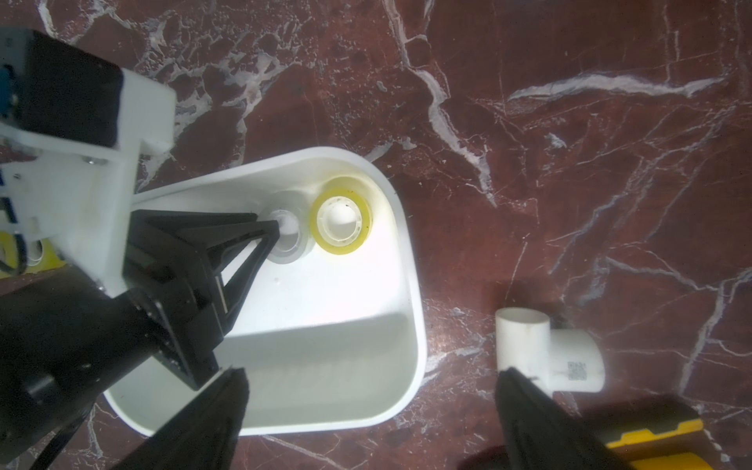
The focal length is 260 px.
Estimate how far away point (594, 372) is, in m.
0.169
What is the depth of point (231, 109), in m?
0.229
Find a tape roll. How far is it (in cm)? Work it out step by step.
Position in the image: (340, 211)
Endpoints: (310, 216), (372, 216)
Span in the image = 372 − 310 = 62 px
Real span ≈ 4.9 cm
Distance from the camera = focal length × real span / span in the image = 260 × 4.9 / 62 = 20.5 cm
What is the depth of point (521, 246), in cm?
20.4
